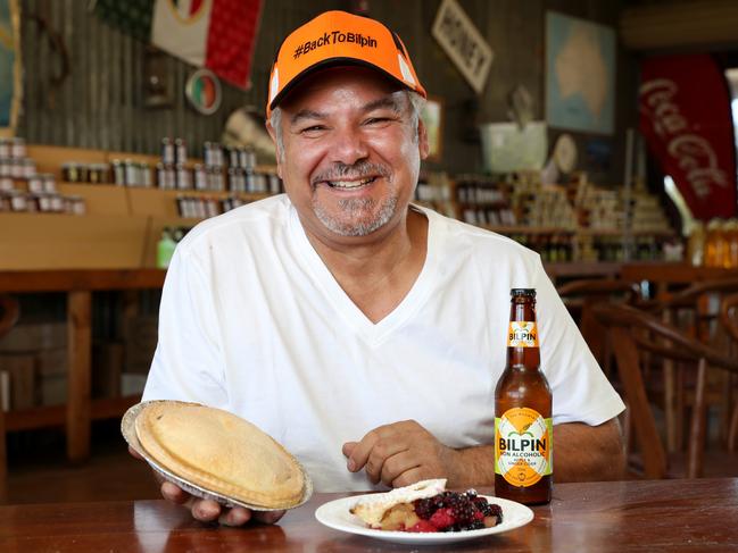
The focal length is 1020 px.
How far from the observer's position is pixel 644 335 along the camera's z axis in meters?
3.96

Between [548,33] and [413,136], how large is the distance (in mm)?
10040

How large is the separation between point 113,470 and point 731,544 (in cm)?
450

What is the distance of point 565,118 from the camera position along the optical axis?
38.3ft

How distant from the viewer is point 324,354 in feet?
5.72

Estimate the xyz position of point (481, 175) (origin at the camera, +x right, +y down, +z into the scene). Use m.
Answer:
(1.14, -1.02, 10.35)

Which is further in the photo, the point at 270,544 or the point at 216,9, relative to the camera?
the point at 216,9

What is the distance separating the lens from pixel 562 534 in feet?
3.56

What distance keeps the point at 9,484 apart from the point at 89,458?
22.9 inches

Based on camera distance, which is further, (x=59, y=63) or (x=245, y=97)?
(x=245, y=97)

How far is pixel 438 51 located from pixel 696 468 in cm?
789

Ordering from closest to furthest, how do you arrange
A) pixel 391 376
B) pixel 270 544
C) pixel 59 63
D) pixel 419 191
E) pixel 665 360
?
pixel 270 544 < pixel 391 376 < pixel 665 360 < pixel 59 63 < pixel 419 191

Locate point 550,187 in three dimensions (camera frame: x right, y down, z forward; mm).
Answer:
(1934, -943, 10875)

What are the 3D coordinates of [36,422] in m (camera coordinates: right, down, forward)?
(-1.71, 0.75, 5.26)

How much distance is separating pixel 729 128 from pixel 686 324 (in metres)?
6.68

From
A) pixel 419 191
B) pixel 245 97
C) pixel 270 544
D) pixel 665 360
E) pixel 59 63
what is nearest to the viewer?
pixel 270 544

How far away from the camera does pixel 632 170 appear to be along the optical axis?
41.8 ft

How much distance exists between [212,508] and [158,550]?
0.30ft

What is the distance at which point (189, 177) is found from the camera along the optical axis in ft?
24.0

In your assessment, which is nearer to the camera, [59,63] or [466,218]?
[59,63]

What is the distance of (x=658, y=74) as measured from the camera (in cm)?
1260

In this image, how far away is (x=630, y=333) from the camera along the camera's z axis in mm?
2576

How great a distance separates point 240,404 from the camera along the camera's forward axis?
1762 millimetres
